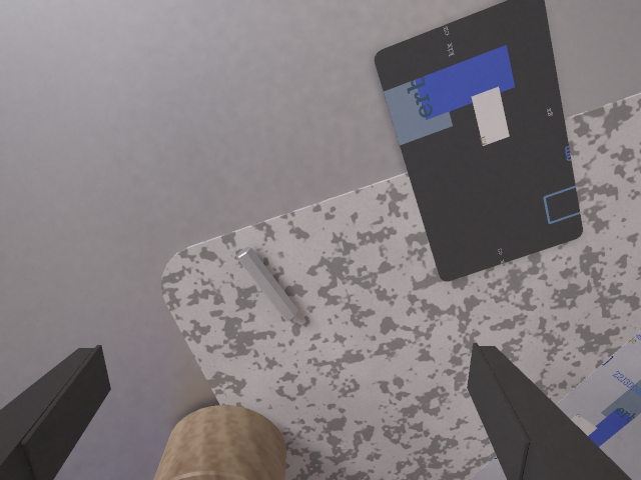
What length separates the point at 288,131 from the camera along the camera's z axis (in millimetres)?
155

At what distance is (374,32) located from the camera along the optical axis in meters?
0.144

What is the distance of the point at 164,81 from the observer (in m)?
0.148

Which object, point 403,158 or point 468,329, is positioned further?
point 468,329

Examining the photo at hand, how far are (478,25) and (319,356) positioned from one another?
0.428ft

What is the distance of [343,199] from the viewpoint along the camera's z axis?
6.38 inches

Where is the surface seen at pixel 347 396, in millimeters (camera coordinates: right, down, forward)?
(11, 65, 193)

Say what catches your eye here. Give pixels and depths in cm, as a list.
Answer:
- card (484, 136): 15.5 cm

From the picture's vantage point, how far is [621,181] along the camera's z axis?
0.163 metres

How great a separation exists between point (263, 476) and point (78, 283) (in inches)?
3.90

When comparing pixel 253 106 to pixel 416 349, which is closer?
pixel 253 106

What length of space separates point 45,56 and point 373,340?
0.491 ft

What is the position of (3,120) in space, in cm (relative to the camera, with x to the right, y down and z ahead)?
(-10.4, -3.9, 15.1)

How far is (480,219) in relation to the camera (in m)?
0.165

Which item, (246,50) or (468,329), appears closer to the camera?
(246,50)

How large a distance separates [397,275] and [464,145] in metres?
0.052

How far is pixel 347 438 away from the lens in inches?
7.91

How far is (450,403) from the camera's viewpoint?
0.196 meters
